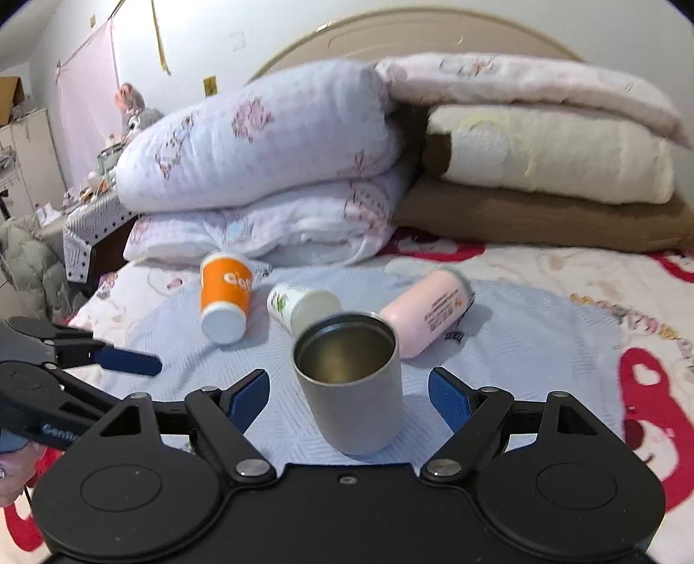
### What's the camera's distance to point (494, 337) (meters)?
Looking through the camera, point (494, 337) is about 0.341 meters away.

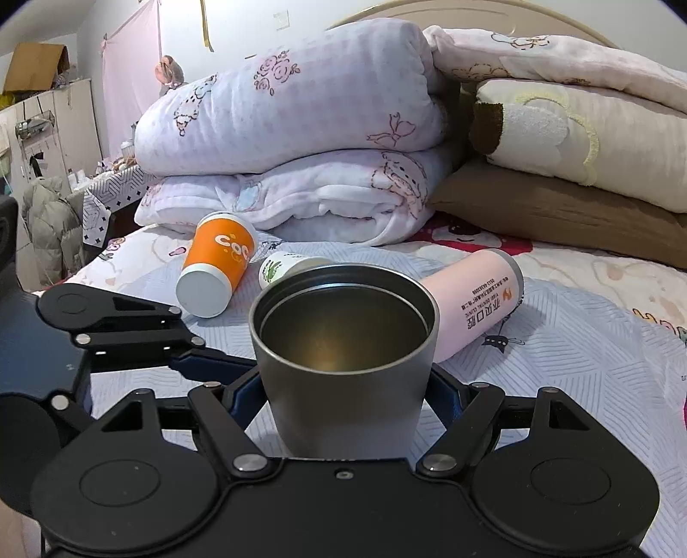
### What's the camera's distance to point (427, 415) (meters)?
Looking through the camera, point (427, 415) is about 0.185 meters away.

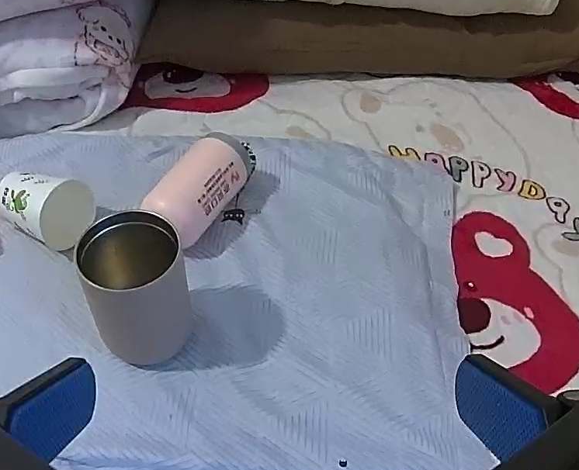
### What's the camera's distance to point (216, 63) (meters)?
Looking through the camera, point (216, 63) is about 0.726 meters away.

